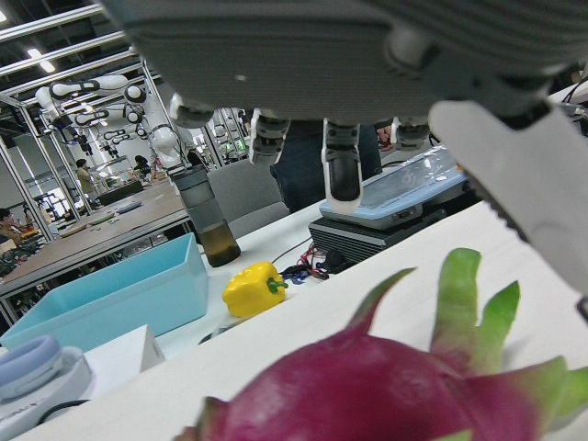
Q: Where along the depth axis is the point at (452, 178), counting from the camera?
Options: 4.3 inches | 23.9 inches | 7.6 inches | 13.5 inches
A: 23.9 inches
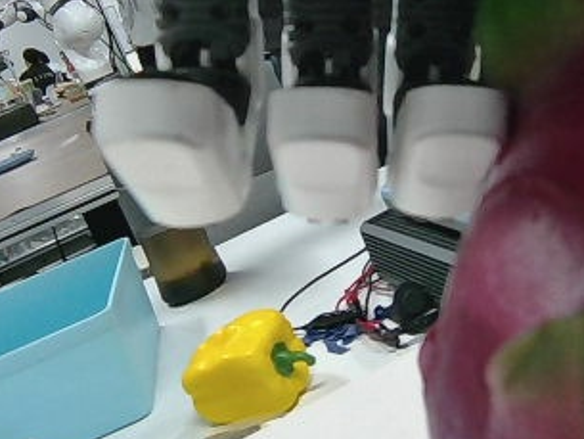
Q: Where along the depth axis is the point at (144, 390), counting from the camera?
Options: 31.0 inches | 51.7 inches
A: 31.0 inches
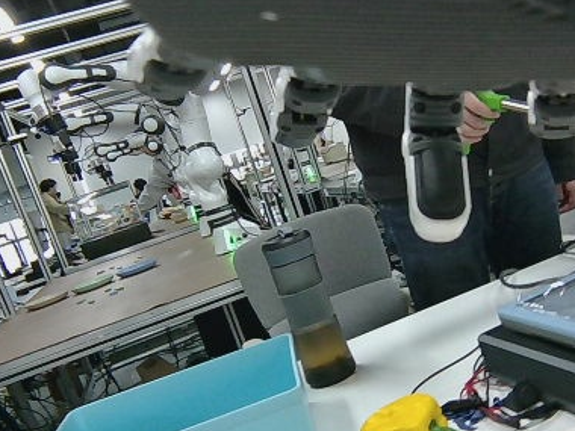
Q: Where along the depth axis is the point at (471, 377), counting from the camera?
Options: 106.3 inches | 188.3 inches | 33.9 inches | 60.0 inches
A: 33.9 inches
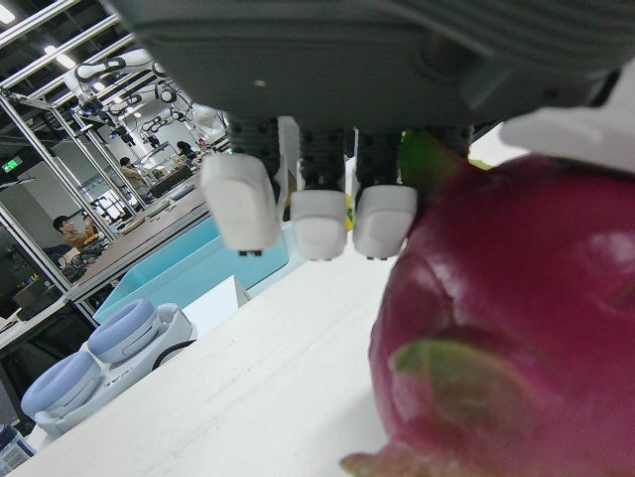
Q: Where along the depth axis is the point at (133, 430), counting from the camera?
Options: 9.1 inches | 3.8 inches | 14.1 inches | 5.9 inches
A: 14.1 inches
